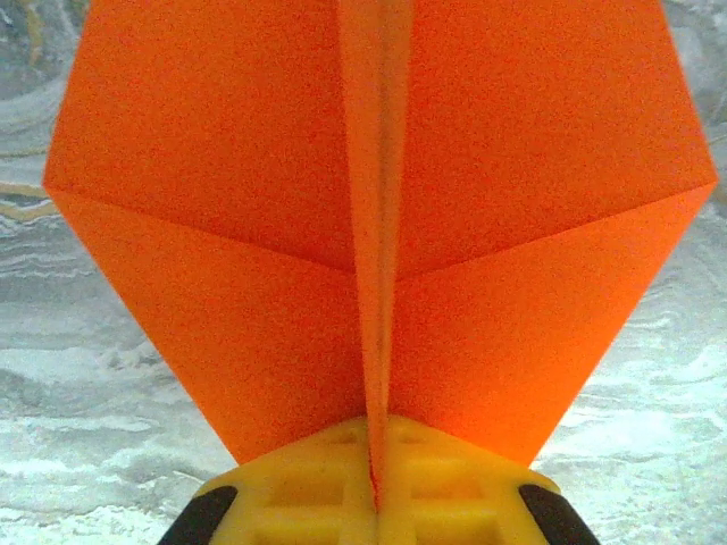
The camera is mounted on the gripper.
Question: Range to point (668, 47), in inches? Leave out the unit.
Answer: 3.3

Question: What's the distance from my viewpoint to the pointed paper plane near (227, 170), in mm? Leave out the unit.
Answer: 78

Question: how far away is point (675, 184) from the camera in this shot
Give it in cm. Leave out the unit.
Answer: 8.3

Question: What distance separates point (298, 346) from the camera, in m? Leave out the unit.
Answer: 0.083

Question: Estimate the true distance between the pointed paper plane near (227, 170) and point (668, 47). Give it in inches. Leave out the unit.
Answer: 3.4

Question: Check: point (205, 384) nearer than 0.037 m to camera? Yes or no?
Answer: No

